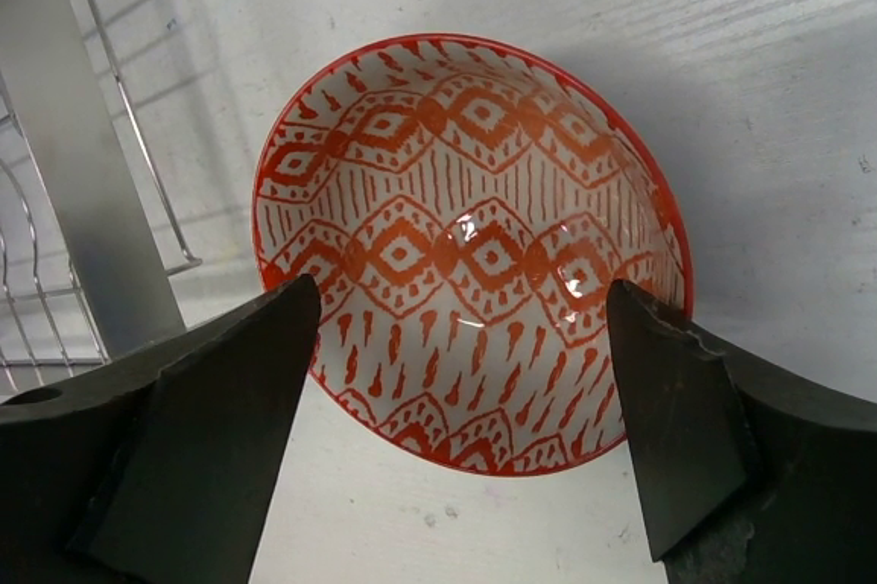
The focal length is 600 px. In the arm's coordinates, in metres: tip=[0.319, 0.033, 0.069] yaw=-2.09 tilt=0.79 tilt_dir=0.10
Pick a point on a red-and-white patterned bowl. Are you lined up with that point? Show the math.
Red-and-white patterned bowl: pixel (464, 196)
Going straight down, the gripper lands at: (539, 249)
Error right in the image ≈ -0.024 m
Error up in the image ≈ 0.014 m
Image right, in the arm's axes = (cos(yaw), sin(yaw)) = (cos(-2.09), sin(-2.09)) = (-0.496, -0.868)
Image up, in the arm's axes = (-sin(yaw), cos(yaw)) = (0.868, -0.496)
Move = error right × image right + error up × image up = -0.024 × (-0.496, -0.868) + 0.014 × (0.868, -0.496) = (0.024, 0.014) m
Target = tip + move = (0.319, 0.033) + (0.024, 0.014) = (0.343, 0.047) m
Length of the move = √(0.024² + 0.014²) = 0.028 m
Lined up (within 0.02 m)? 0.028 ≥ 0.02, so no
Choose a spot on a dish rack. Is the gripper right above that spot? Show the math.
Dish rack: pixel (52, 341)
Going straight down, the gripper lands at: (539, 249)
Error right in the image ≈ -0.386 m
Error up in the image ≈ -0.137 m
Image right, in the arm's axes = (cos(yaw), sin(yaw)) = (cos(-2.09), sin(-2.09)) = (-0.496, -0.868)
Image up, in the arm's axes = (-sin(yaw), cos(yaw)) = (0.868, -0.496)
Move = error right × image right + error up × image up = -0.386 × (-0.496, -0.868) + (-0.137) × (0.868, -0.496) = (0.073, 0.403) m
Target = tip + move = (0.319, 0.033) + (0.073, 0.403) = (0.392, 0.436) m
Length of the move = √(0.073² + 0.403²) = 0.410 m
Lined up (within 0.02 m)? 0.410 ≥ 0.02, so no
